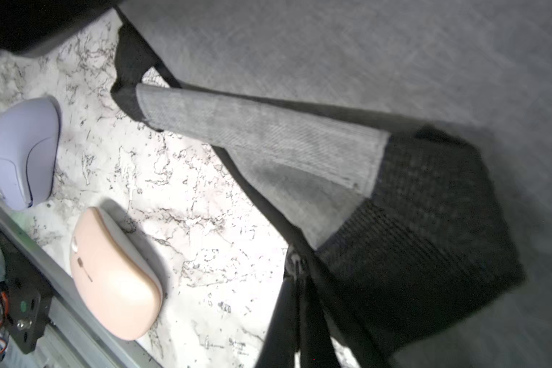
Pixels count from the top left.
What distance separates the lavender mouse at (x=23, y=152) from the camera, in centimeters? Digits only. 23.3
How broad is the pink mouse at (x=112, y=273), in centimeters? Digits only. 5.6
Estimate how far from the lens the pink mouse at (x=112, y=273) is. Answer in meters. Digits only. 0.181
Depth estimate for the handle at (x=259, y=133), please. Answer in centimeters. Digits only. 9.1
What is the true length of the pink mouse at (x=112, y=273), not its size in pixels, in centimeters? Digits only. 10.1
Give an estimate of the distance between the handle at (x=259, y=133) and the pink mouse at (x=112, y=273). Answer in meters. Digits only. 0.177
